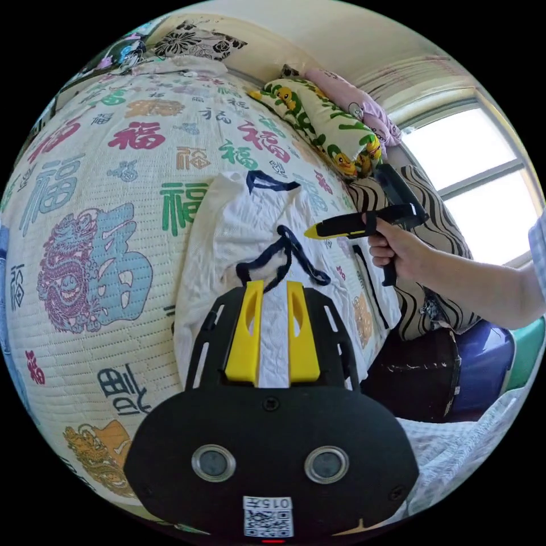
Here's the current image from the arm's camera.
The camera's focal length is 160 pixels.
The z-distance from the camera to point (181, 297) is 6.1 in.
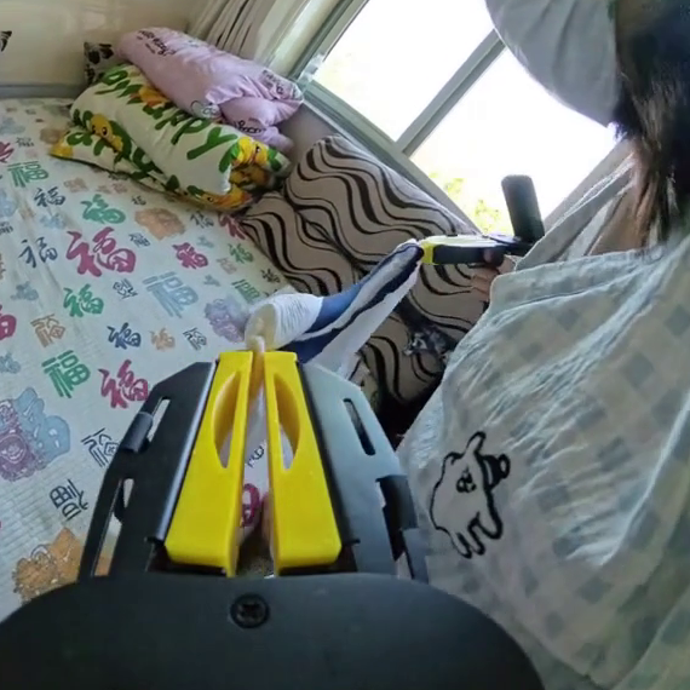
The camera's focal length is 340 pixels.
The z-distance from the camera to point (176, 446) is 2.9 in.
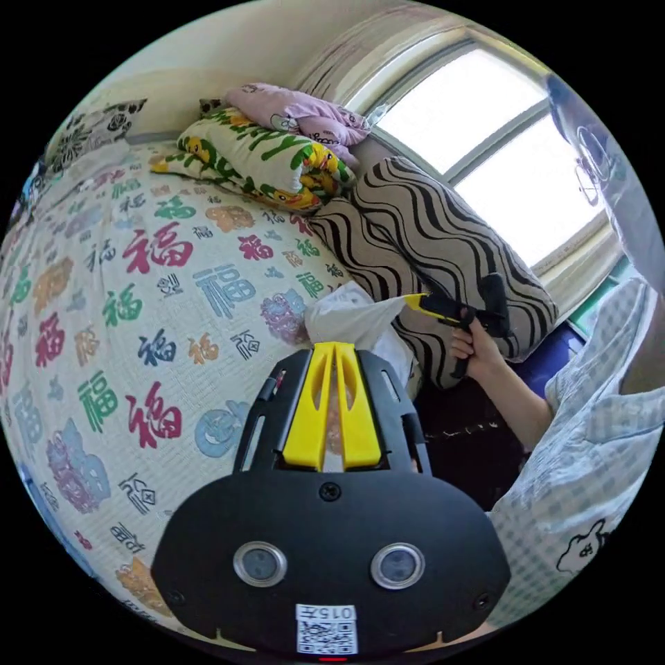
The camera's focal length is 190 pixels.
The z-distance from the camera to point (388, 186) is 22.0 in.
